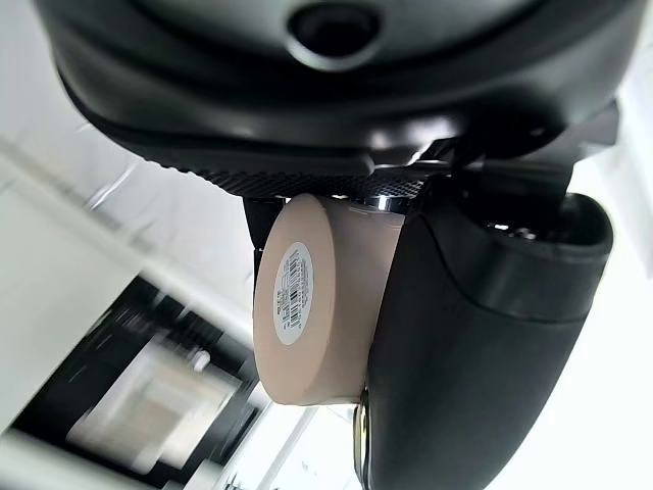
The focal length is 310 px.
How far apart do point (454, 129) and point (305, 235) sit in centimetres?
4.8

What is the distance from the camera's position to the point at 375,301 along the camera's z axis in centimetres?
7.6

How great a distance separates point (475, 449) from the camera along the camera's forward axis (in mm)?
64

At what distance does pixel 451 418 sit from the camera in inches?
2.44

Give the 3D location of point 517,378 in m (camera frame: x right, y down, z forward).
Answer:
(0.034, 0.024, 0.059)

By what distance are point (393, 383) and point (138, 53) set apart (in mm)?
73

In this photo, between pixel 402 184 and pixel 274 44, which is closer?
pixel 274 44

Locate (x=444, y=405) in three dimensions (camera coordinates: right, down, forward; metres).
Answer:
(0.021, 0.030, 0.062)

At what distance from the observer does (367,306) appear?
0.07 m

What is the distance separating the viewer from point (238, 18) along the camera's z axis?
0.127 ft

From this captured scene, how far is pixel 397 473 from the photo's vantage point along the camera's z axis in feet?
0.22

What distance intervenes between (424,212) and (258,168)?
0.04 metres

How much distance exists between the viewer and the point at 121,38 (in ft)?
0.13

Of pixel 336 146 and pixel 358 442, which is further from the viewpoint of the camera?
pixel 358 442

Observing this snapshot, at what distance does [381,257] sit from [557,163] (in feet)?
0.13

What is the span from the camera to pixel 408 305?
0.07 m

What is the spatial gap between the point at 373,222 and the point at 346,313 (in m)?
0.03

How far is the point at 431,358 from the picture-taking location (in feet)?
0.20

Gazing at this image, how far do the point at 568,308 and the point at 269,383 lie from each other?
0.252 feet

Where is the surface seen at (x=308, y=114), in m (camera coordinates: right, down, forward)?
(-0.005, -0.023, 0.049)
